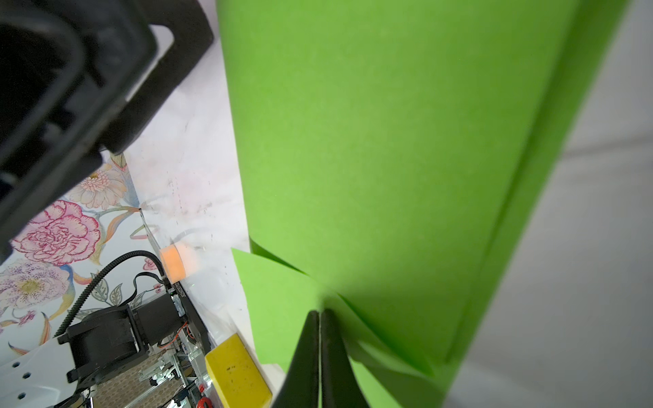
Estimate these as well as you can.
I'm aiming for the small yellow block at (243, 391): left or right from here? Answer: left
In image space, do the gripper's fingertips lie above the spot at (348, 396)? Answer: yes
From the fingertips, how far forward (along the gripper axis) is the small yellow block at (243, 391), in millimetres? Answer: 35 mm
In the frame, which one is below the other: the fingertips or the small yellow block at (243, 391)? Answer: the small yellow block at (243, 391)
